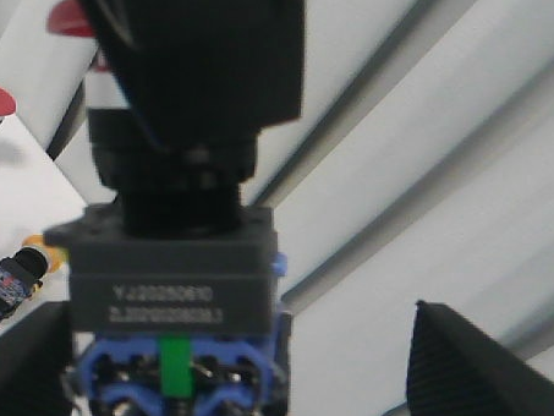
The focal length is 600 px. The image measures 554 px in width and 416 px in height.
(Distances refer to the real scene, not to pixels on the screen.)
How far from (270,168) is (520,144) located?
7.88 inches

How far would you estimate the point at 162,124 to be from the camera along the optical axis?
0.085m

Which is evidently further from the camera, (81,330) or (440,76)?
(440,76)

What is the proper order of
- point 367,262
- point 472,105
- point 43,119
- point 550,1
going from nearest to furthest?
point 550,1 < point 472,105 < point 367,262 < point 43,119

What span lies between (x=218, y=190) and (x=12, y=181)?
552mm

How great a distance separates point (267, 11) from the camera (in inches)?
3.17

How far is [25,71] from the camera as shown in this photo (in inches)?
25.69

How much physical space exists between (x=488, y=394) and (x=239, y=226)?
4.8 centimetres

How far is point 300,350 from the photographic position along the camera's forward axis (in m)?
0.547

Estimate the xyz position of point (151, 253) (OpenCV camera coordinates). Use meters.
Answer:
(-0.021, 0.008, 0.099)

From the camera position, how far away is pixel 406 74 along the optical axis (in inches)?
17.75

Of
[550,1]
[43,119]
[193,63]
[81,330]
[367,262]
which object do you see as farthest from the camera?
[43,119]

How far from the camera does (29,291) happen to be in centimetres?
48.6

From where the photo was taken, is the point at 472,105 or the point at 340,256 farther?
the point at 340,256

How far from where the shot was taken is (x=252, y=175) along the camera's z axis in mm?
109

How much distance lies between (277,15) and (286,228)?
44.0 centimetres

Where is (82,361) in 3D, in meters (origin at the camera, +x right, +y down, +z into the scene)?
(-0.034, 0.027, 0.104)

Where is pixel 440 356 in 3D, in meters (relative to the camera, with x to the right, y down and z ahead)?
(0.027, 0.025, 0.104)

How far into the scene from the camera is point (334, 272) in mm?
535

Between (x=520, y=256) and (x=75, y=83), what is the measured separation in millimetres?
459

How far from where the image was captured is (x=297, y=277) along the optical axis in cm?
53.8

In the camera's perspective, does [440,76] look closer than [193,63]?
No
